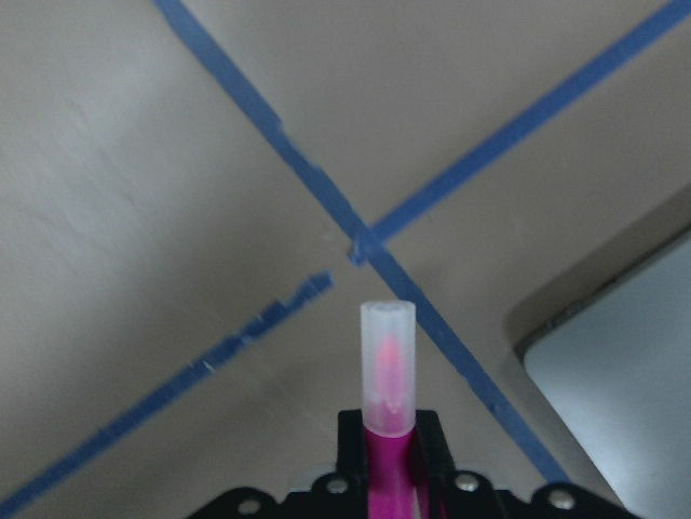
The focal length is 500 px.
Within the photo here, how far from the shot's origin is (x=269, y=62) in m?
0.204

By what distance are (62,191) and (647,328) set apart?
0.268m

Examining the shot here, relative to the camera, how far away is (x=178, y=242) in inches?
8.68

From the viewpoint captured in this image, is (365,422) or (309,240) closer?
(365,422)

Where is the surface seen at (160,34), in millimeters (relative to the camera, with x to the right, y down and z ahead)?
(-75, -91, 199)

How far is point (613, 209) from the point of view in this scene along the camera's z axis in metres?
0.225

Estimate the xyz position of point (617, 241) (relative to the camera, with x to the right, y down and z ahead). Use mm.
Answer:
(123, -9, 229)

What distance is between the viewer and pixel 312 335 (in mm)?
234

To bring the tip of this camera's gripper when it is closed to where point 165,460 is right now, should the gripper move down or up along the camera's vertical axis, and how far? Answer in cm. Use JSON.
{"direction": "down", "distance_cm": 4.0}

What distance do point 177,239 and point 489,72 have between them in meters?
0.151

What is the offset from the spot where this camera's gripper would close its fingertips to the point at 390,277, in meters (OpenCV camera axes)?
(0.007, -0.050, 0.068)

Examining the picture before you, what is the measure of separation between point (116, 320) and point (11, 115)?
0.096m

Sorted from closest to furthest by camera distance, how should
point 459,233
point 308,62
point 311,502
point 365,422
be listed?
point 311,502
point 365,422
point 308,62
point 459,233

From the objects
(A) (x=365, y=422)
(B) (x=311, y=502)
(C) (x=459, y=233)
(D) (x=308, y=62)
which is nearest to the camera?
(B) (x=311, y=502)

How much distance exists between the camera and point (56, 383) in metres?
0.234

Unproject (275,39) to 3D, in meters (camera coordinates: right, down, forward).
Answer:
(-0.029, -0.089, 0.202)

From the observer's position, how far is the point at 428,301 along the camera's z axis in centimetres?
23.2

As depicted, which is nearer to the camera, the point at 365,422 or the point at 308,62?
the point at 365,422

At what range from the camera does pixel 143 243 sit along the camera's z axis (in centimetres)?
22.0

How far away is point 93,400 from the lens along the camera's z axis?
0.237 metres

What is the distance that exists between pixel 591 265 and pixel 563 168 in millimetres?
48

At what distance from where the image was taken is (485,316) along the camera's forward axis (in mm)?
235

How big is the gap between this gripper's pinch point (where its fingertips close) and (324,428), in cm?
9.2

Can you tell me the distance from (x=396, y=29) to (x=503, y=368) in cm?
16.0

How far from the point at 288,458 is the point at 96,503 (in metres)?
0.100

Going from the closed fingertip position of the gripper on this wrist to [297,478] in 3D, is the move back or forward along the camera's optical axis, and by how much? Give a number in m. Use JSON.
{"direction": "back", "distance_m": 0.045}

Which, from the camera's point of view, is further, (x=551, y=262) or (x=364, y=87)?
(x=551, y=262)
